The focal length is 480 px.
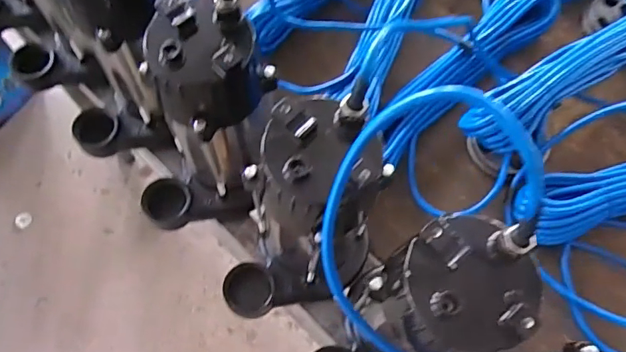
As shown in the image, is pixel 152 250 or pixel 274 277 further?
pixel 152 250

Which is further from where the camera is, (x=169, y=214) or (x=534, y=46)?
(x=534, y=46)

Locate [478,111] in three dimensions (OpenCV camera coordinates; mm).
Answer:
(181, -71, 546)

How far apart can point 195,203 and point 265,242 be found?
0.091 metres

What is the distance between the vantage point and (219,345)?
1247mm

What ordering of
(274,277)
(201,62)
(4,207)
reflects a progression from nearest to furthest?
(201,62), (274,277), (4,207)

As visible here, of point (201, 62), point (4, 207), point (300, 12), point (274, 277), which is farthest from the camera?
point (4, 207)

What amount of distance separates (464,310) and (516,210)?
0.283 meters

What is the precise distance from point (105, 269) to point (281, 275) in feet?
3.235

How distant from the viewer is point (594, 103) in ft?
2.047

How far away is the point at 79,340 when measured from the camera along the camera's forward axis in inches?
48.69

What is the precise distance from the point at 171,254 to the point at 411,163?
0.912 meters

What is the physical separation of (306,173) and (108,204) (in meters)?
1.192

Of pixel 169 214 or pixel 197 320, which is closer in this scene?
pixel 169 214

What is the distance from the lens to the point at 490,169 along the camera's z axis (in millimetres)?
578

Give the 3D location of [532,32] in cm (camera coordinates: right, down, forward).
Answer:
(27.3, -17.9, 62.7)

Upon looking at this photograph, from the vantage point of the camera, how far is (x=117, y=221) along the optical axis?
1335 mm

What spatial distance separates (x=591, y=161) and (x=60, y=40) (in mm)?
683

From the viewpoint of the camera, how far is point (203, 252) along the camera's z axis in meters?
1.304

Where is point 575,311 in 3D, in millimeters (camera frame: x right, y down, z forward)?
(275, 144, 517)

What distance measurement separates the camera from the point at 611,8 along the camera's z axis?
668 millimetres

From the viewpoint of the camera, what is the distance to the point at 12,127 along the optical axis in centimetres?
150.0

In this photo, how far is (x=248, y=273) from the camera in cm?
49.5
